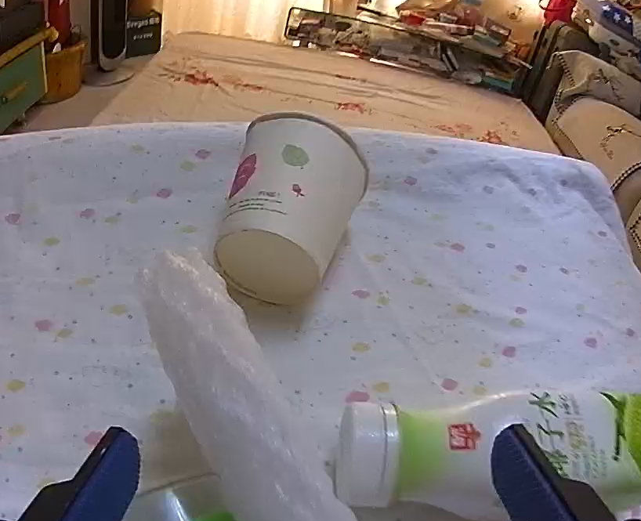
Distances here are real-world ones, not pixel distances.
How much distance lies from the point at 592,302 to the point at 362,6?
2602 mm

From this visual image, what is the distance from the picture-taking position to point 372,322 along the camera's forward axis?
25.2 centimetres

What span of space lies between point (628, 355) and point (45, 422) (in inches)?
13.47

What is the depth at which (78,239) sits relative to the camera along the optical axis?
253 mm

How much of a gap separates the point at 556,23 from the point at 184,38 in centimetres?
190.7

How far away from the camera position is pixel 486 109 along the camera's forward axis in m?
2.07

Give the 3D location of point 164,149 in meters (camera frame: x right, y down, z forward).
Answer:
(-0.102, -0.075, 0.304)

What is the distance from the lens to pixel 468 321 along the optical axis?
26.6 cm

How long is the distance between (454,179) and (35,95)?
1.89 meters

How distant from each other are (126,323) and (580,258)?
32.3 cm

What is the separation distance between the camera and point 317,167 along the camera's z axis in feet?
0.78

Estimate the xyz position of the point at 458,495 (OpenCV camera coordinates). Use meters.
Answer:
(0.050, 0.083, 0.154)

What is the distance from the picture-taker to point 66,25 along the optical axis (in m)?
1.78

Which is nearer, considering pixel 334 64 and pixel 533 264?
pixel 533 264

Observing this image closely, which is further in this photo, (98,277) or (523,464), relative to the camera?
(98,277)

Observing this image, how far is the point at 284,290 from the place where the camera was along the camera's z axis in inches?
9.21

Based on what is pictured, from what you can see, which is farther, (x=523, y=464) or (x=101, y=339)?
(x=101, y=339)

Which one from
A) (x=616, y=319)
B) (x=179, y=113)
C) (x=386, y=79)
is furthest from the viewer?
(x=386, y=79)

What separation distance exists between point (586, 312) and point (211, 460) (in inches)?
11.09

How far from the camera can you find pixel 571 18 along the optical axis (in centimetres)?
203.8

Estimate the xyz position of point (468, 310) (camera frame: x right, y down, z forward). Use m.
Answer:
(0.087, 0.028, 0.273)

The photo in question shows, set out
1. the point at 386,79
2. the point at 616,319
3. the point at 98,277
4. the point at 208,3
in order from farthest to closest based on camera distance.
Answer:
the point at 208,3, the point at 386,79, the point at 616,319, the point at 98,277

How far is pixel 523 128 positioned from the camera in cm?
199.5
